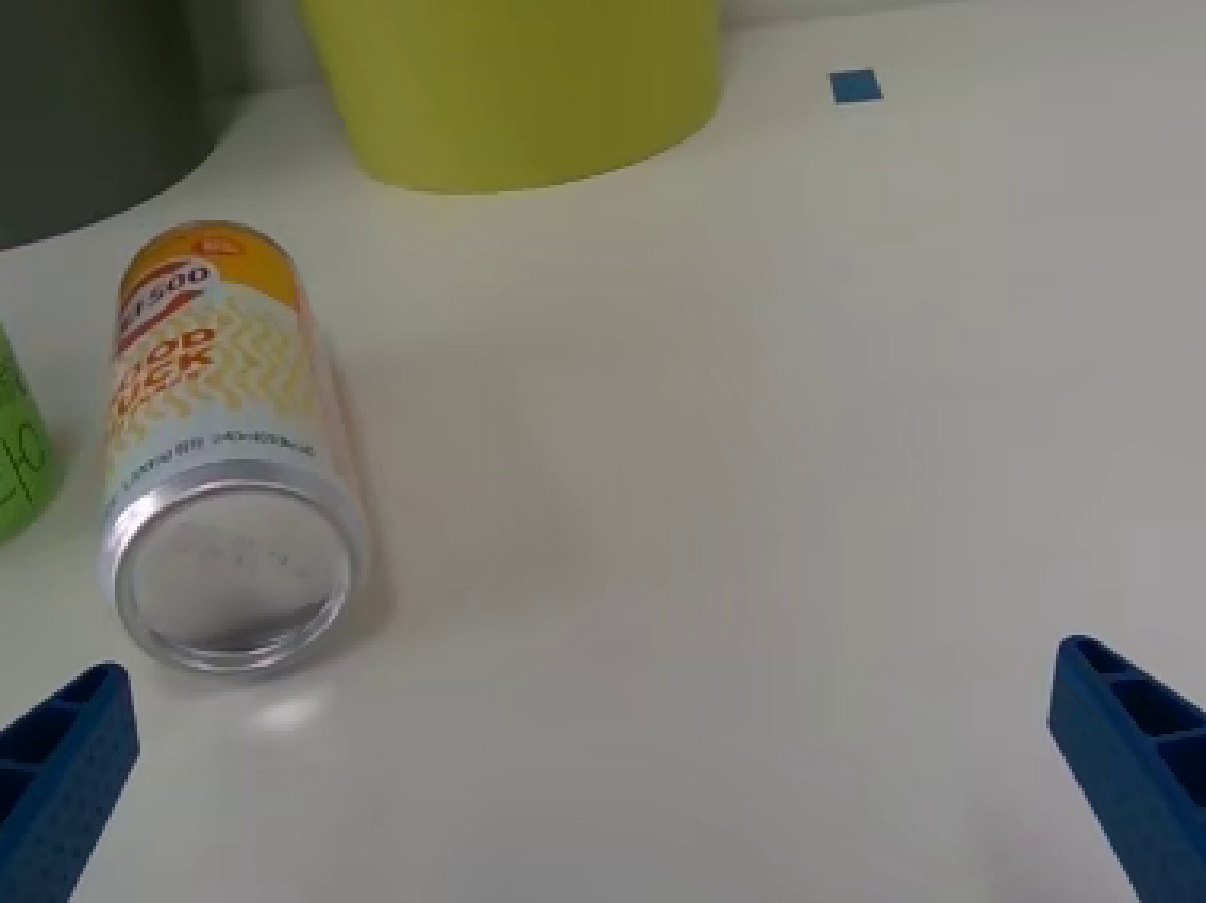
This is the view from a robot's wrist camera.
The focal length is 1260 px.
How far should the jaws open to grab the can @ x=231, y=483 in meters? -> 0.049 metres
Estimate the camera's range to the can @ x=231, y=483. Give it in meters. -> 0.236 metres
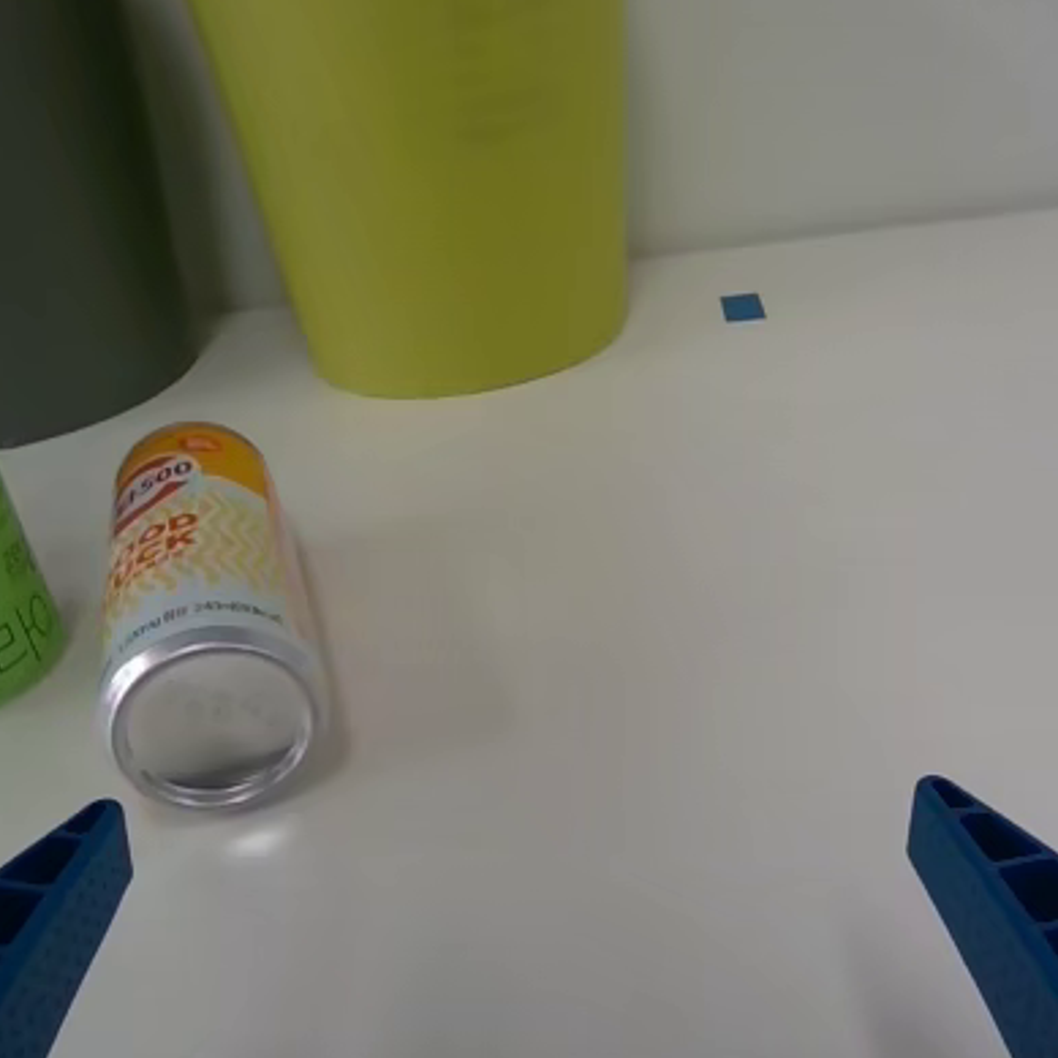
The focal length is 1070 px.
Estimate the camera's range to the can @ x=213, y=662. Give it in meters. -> 0.237 metres
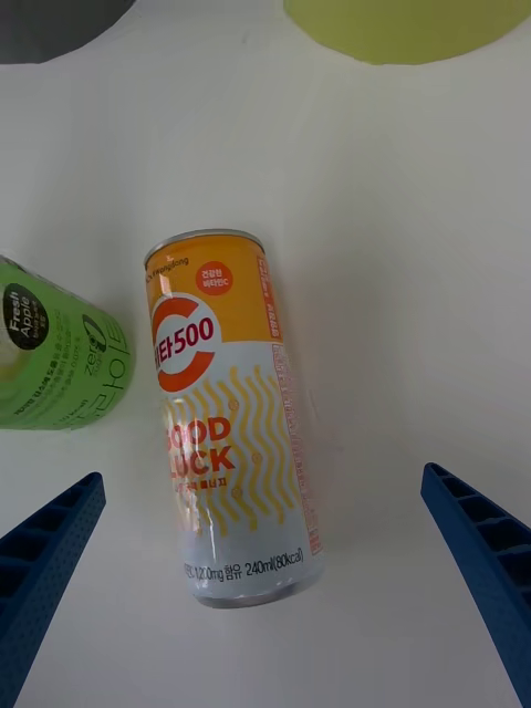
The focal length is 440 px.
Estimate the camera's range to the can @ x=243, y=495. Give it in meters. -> 0.144 metres
